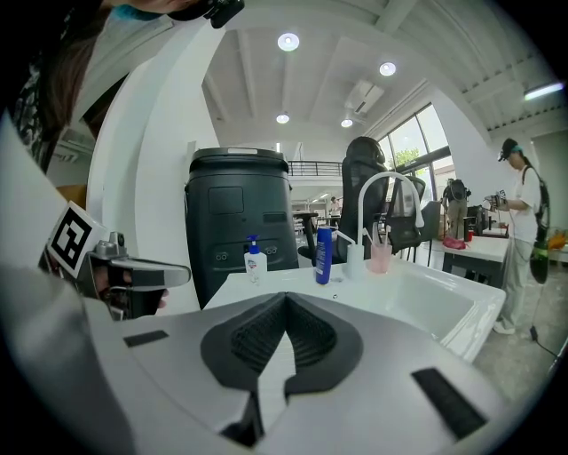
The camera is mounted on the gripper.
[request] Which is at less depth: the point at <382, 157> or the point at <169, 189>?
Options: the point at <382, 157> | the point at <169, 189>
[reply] the point at <169, 189>
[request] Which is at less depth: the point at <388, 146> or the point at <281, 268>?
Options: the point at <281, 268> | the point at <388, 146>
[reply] the point at <281, 268>
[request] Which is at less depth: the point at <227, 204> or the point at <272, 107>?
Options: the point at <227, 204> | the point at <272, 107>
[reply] the point at <227, 204>
